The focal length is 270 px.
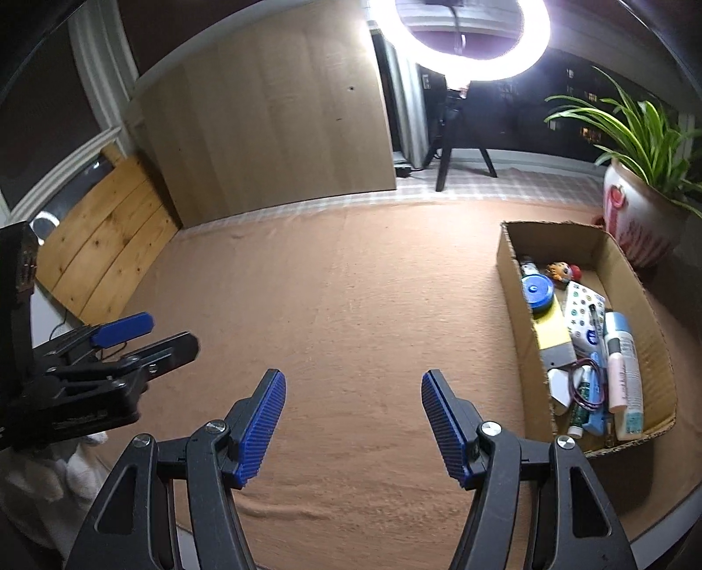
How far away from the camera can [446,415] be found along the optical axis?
80 mm

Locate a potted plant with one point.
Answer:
[635, 215]

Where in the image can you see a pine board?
[105, 245]

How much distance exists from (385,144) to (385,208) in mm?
124

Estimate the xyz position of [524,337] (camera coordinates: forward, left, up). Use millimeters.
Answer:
(212, -157, -31)

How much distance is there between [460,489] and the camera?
176mm

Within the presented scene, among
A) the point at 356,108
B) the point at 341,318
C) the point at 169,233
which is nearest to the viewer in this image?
the point at 341,318

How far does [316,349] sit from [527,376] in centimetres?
21.9

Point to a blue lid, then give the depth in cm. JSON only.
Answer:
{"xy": [536, 292], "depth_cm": 23.7}

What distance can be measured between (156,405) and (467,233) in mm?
511

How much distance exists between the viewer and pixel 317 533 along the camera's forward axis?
0.172 meters

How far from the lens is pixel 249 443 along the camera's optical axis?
70 millimetres

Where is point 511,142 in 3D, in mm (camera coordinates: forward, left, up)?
(465, -367, 376)

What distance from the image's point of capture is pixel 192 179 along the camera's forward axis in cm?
51.0

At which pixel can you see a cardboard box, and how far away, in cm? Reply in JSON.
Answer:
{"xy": [511, 280], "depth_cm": 24.9}

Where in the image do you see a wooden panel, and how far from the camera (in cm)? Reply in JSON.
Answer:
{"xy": [272, 131], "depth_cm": 42.6}

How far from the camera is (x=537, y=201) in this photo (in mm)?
381

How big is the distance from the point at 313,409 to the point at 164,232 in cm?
63.9

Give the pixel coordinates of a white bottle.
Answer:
(630, 371)

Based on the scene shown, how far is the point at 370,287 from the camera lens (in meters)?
0.334

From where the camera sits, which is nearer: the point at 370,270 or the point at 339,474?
the point at 339,474

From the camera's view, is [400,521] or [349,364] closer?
[400,521]

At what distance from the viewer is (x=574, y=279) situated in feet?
0.824
